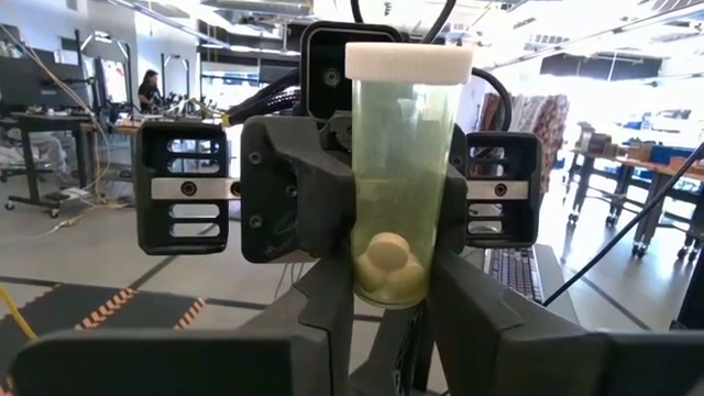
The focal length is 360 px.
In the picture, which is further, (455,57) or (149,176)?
(149,176)

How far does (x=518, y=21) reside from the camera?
5627 mm

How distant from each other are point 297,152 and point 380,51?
6.4 centimetres

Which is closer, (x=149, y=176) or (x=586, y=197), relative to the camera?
(x=149, y=176)

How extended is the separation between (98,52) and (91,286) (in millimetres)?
3168

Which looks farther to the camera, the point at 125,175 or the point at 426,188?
the point at 125,175

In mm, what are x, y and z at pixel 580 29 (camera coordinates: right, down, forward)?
(3537, -2701, 5520)

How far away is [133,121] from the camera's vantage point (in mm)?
4232

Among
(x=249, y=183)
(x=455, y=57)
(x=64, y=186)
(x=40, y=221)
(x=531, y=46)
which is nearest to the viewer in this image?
(x=455, y=57)

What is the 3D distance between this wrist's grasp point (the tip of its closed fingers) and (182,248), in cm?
9.8

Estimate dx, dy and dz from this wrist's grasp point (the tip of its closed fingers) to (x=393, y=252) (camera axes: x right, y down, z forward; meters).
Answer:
(0.000, -0.006, -0.018)

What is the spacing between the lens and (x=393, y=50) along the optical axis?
0.072m

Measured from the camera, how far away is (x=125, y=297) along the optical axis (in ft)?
7.642

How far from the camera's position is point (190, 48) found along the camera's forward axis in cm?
556.0

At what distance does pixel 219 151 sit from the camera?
160 millimetres

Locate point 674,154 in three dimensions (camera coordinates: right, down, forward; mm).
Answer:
(3564, -522, 3919)

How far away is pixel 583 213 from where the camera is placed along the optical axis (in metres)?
5.002

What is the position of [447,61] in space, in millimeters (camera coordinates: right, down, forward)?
(19, -29, 73)

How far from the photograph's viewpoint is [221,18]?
5573 millimetres

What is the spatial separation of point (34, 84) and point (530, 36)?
6.681m

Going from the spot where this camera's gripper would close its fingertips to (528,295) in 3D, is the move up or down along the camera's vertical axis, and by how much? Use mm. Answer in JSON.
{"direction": "down", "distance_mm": 210}

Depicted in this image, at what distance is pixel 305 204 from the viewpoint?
0.112 m

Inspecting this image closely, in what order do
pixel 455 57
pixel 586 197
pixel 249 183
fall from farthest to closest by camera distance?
pixel 586 197 > pixel 249 183 > pixel 455 57

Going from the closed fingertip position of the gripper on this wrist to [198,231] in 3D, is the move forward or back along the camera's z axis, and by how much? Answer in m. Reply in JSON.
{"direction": "forward", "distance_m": 0.050}

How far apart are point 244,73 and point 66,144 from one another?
2.787 m

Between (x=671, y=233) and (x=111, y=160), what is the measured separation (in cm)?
730.2

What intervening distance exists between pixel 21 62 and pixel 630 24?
298.41 inches
